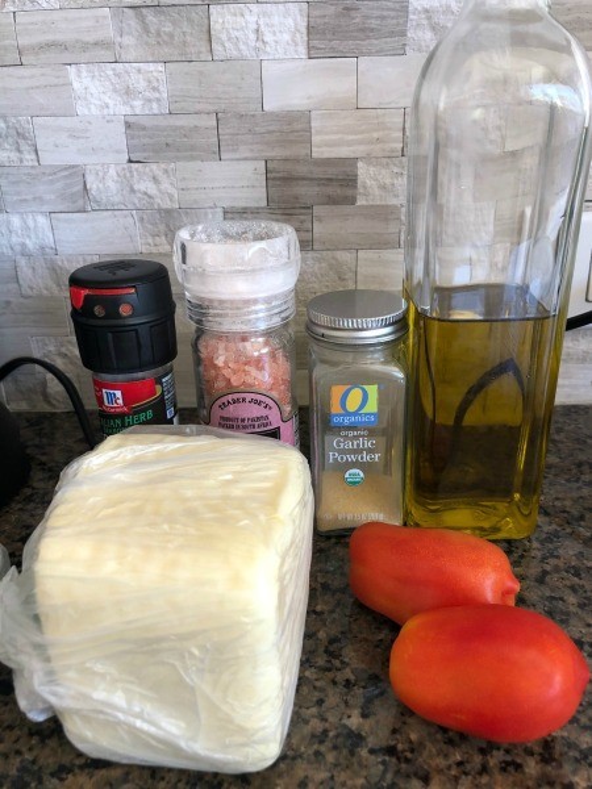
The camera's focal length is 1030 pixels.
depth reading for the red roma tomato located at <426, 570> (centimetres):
43
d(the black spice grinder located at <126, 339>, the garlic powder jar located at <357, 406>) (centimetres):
11
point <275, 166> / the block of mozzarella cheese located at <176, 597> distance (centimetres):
27
